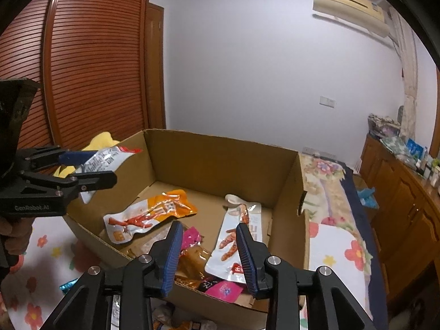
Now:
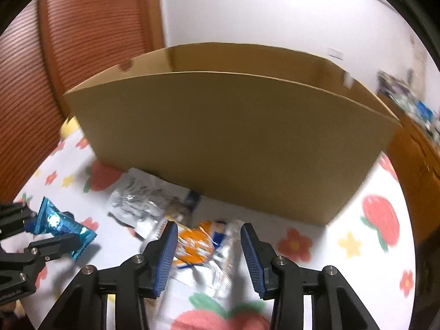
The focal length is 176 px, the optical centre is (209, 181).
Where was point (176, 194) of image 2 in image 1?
hidden
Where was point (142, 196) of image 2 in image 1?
hidden
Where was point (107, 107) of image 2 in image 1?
[79, 231]
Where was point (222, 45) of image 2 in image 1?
[194, 136]
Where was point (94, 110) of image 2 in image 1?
[71, 224]
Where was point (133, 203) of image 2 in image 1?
hidden
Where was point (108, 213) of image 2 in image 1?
hidden
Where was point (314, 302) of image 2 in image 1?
on the gripper
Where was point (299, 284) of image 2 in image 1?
on the gripper
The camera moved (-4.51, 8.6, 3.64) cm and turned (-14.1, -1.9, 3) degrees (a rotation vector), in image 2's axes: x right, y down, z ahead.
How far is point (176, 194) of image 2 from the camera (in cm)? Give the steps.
Same point in image 1: hidden, so can't triangulate
Depth by eye ~ 16.5 cm
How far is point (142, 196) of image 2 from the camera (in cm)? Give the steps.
Same point in image 1: hidden, so can't triangulate
Depth by eye ~ 15.7 cm
